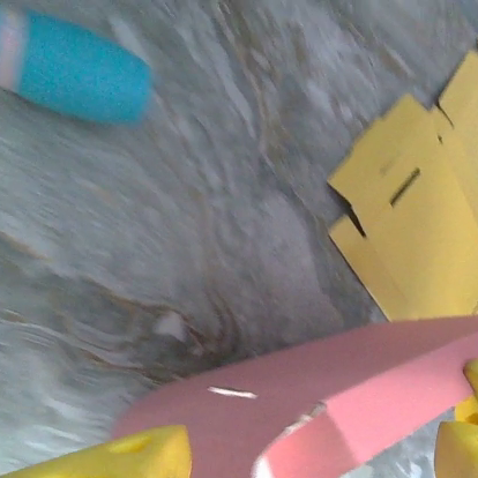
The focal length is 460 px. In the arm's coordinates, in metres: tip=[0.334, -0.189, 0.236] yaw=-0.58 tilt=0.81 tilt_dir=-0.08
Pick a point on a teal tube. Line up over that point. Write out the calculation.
Teal tube: at (69, 69)
Going straight down, the gripper lands at: (47, 313)
Offset right in the picture ≈ 0.005 m
Offset up in the picture ≈ 0.124 m
Picture right, in the arm's axes = (cos(yaw), sin(yaw)) = (cos(-0.58), sin(-0.58)) = (0.836, -0.548)
Picture up, in the arm's axes = (-sin(yaw), cos(yaw)) = (0.548, 0.836)
Move = offset right · picture right + offset up · picture up = 0.005 · (0.836, -0.548) + 0.124 · (0.548, 0.836) = (0.072, 0.101) m
Target = tip + move = (0.334, -0.189) + (0.072, 0.101) = (0.406, -0.088) m
Distance to move = √(0.072² + 0.101²) = 0.124 m
Lined up to begin with (within 0.02 m)? 0.124 ≥ 0.02, so no
